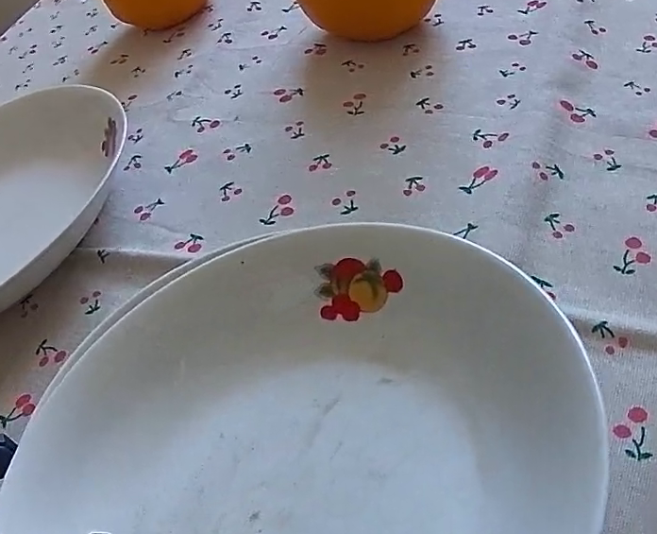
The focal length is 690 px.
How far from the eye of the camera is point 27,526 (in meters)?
0.175

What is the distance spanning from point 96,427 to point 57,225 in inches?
7.06

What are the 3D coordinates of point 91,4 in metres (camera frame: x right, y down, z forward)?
(-0.199, -0.229, 0.548)

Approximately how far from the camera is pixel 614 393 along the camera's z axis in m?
0.209

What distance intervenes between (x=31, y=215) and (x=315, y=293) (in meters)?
0.225

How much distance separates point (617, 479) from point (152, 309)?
148 millimetres

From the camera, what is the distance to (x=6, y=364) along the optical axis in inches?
11.44

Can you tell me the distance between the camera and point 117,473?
19.3cm

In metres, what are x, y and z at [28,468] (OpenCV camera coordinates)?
(-0.087, 0.055, 0.183)

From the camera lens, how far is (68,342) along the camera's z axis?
0.288 meters

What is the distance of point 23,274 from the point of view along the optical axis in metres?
0.279

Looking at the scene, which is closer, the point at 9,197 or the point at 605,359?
the point at 605,359

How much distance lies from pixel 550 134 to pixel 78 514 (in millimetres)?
238

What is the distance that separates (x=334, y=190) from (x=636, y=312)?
139 mm

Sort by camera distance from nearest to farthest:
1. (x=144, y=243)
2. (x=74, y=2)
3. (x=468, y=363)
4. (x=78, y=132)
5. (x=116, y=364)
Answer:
1. (x=468, y=363)
2. (x=116, y=364)
3. (x=144, y=243)
4. (x=78, y=132)
5. (x=74, y=2)

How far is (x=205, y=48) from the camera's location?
0.430 metres

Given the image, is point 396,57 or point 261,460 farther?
point 396,57

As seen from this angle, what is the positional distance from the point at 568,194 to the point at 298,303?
132mm

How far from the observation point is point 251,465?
0.612 feet

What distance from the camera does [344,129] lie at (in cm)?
33.5

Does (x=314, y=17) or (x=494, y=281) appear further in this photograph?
(x=314, y=17)

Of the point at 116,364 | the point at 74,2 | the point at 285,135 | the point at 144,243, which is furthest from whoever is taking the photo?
the point at 74,2

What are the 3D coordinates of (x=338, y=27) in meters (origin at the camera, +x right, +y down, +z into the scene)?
(0.005, -0.133, 0.376)
